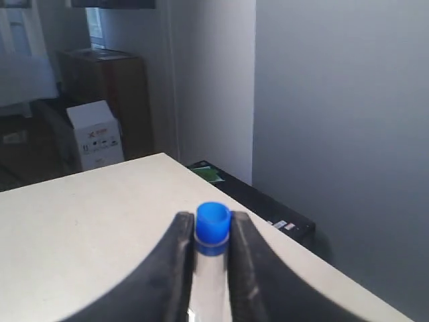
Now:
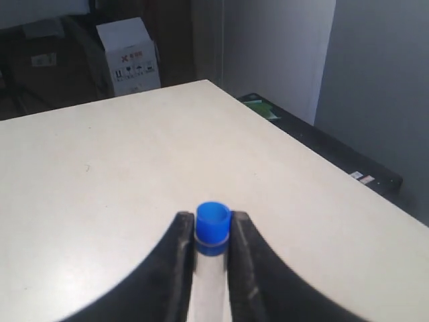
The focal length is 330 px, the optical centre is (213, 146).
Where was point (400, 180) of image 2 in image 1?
[314, 225]
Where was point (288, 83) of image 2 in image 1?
[229, 152]
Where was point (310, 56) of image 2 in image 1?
[243, 132]
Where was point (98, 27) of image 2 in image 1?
[68, 109]
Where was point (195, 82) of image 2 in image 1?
[154, 155]
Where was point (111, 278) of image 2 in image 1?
[100, 289]
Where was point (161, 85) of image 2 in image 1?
[124, 156]
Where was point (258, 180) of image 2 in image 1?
hidden
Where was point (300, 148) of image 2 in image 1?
[229, 201]
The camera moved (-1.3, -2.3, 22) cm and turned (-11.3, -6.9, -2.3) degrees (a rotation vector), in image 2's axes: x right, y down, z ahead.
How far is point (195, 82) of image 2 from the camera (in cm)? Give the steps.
Match in image 1: (154, 155)
Lens distortion: small
With the camera's turn undone = (154, 155) rotated by (11.3, 6.9, 2.3) degrees = (195, 88)
Parallax in y = 88 - 82 = 6 px, too small to triangulate
Depth ≈ 75.0 cm
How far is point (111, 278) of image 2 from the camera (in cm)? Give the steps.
Match in image 1: (100, 289)
Lens distortion: small
With the camera's turn undone = (100, 289) rotated by (11.3, 6.9, 2.3) degrees = (144, 210)
Parallax in y = 210 - 278 = -68 px
Pixels from centre = 210 - 146 = 64 px
Depth = (focal length × move down - pixels from centre × move ahead) / parallax = (330 × (-2.3) - 64 × 22) / (-68) = (-759 - 1408) / (-68) = -2167 / (-68) = 31.9 cm
